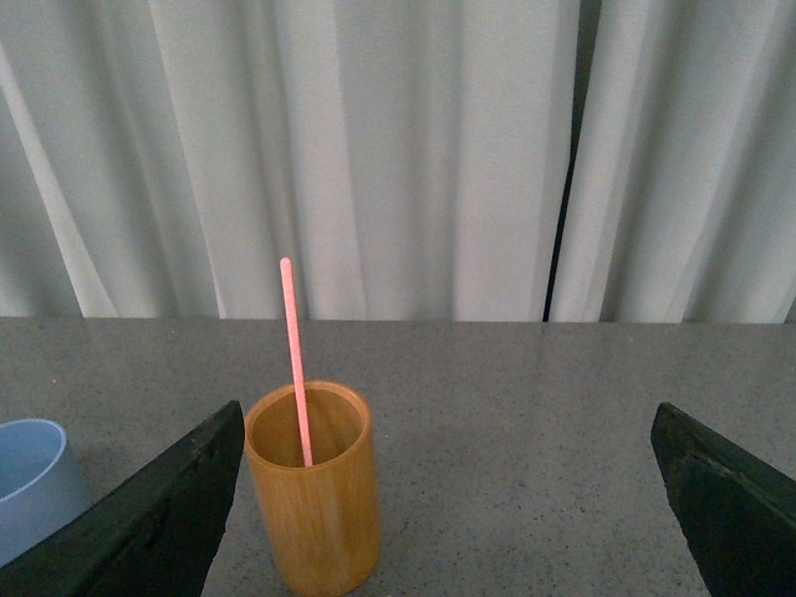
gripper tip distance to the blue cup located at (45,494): 0.330 meters
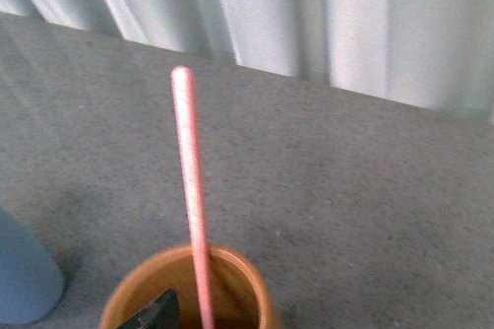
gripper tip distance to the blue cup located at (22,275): 0.285 meters
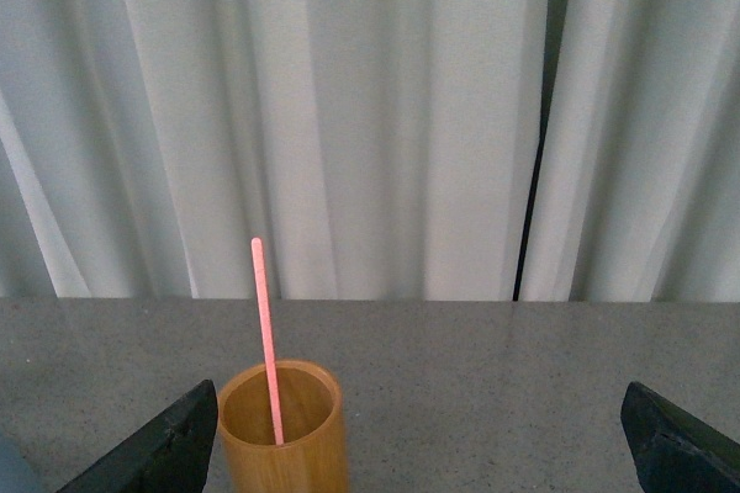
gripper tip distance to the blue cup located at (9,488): 0.333 meters
